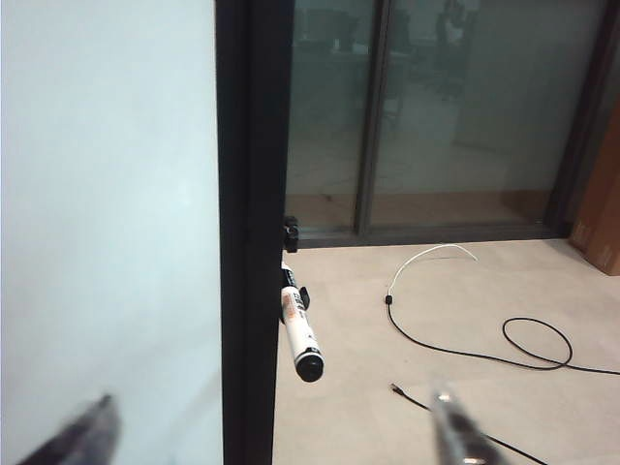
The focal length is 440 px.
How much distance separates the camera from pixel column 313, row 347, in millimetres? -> The camera is 239 millimetres from pixel column 313, row 347.
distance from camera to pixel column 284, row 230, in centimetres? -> Somewhere near 26.4 centimetres.
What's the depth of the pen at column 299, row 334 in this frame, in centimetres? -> The pen at column 299, row 334 sits about 25.0 centimetres away.
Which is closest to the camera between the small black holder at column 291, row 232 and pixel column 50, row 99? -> Pixel column 50, row 99 is closer.
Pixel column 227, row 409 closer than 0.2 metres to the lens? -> Nope.
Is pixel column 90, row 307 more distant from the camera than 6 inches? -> Yep.
